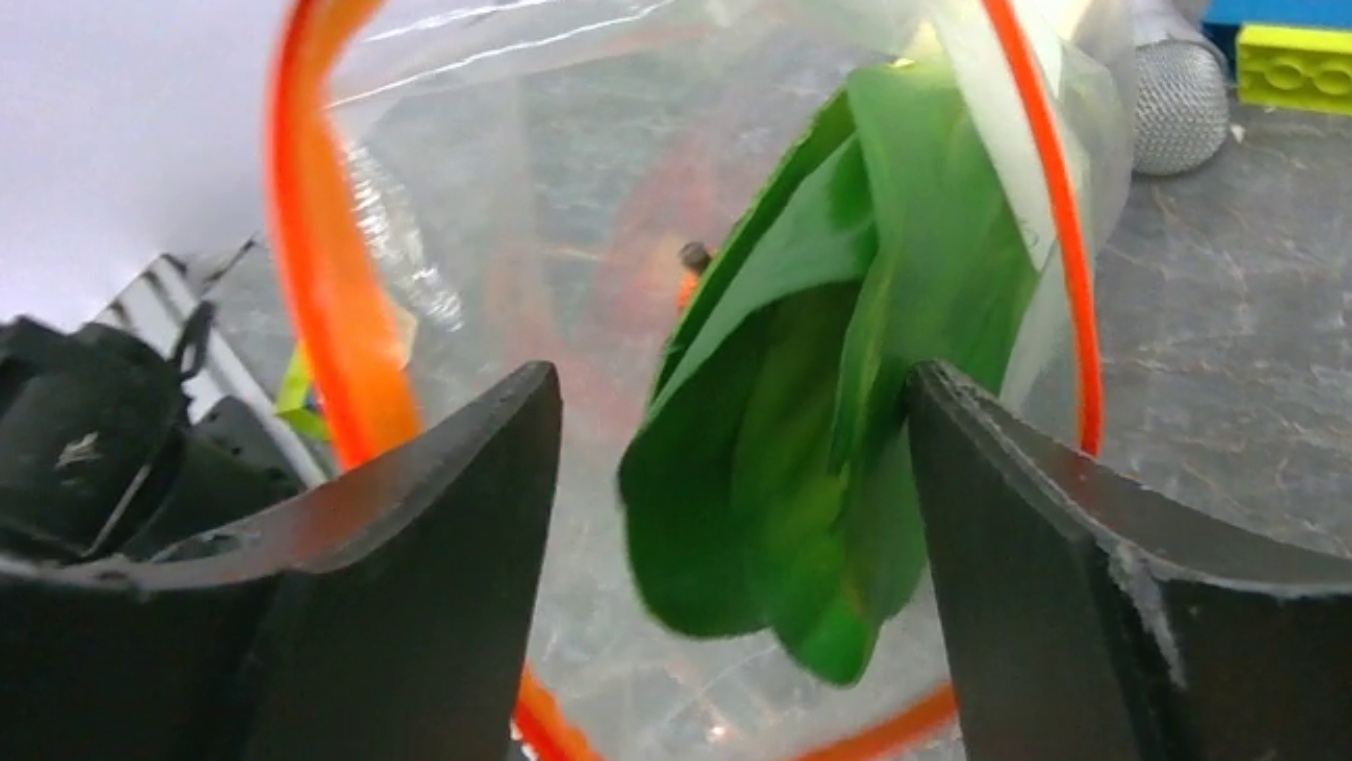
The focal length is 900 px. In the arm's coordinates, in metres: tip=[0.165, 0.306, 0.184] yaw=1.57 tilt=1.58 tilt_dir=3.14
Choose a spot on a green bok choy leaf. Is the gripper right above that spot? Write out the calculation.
Green bok choy leaf: at (865, 336)
Where the gripper would land: (733, 377)
Error right in the image ≈ 0.025 m
Error up in the image ≈ -0.004 m
Image right, in the arm's axes = (cos(yaw), sin(yaw)) = (cos(1.57), sin(1.57)) = (0.001, 1.000)
Image up, in the arm's axes = (-sin(yaw), cos(yaw)) = (-1.000, 0.001)
Move = error right × image right + error up × image up = 0.025 × (0.001, 1.000) + (-0.004) × (-1.000, 0.001) = (0.004, 0.025) m
Target = tip + move = (0.165, 0.306) + (0.004, 0.025) = (0.169, 0.331) m
Distance to move = √(0.004² + 0.025²) = 0.025 m
Lined up (within 0.02 m)? 0.025 ≥ 0.02, so no
